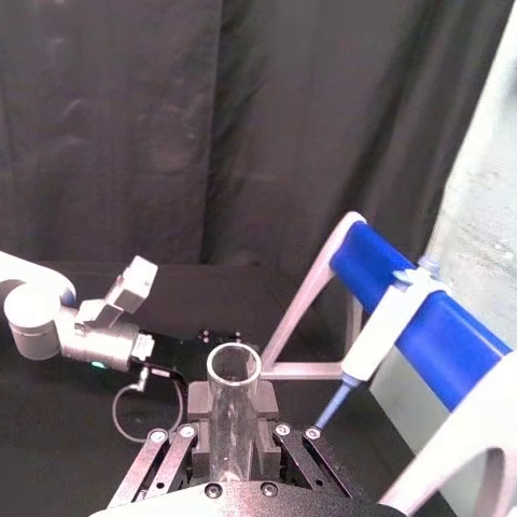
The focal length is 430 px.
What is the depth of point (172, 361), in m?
0.49
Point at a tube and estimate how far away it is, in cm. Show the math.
Location: (234, 457)
Opposite edges: (211, 411), (256, 411)
Size in the image = 256 - 211 = 45 px
Actual size ≈ 1.8 cm
Depth = focal length · actual size / size in the image = 430 · 1.8 / 45 = 17.2 cm
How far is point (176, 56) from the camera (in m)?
0.74
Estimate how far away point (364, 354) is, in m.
0.42
